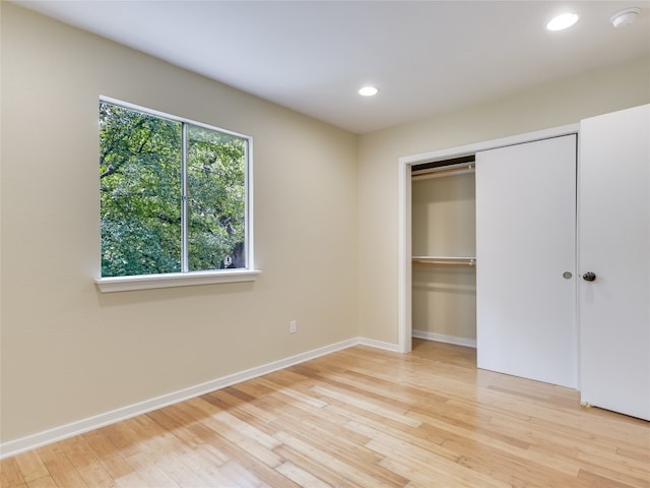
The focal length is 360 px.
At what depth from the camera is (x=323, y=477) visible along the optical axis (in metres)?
1.81

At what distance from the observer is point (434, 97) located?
3.32 meters

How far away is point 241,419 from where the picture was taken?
2432 millimetres

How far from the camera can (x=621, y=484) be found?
1745 mm

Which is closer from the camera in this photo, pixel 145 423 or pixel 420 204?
pixel 145 423

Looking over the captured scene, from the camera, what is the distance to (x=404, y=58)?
2.65m

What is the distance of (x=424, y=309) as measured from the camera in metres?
4.77

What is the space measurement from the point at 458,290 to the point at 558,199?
1.72 metres

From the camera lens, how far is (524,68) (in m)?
2.81

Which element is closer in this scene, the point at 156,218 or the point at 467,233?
the point at 156,218

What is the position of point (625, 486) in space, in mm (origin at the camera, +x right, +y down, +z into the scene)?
(1437, 1160, 1728)

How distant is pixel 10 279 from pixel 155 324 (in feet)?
2.92

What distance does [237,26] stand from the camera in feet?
7.45

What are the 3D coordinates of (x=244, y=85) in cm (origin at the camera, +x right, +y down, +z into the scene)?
(-70, -136, 311)

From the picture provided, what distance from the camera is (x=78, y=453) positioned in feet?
6.66

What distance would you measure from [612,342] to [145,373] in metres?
3.27

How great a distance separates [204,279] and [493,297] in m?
2.64

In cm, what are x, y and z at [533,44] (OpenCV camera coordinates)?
(143, -137, 247)

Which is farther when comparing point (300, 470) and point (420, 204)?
point (420, 204)

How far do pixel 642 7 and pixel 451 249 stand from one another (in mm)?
2798

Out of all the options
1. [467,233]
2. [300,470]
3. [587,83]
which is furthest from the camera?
[467,233]

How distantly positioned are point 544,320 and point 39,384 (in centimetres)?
373

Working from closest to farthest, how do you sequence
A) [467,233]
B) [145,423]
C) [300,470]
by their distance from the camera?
[300,470], [145,423], [467,233]
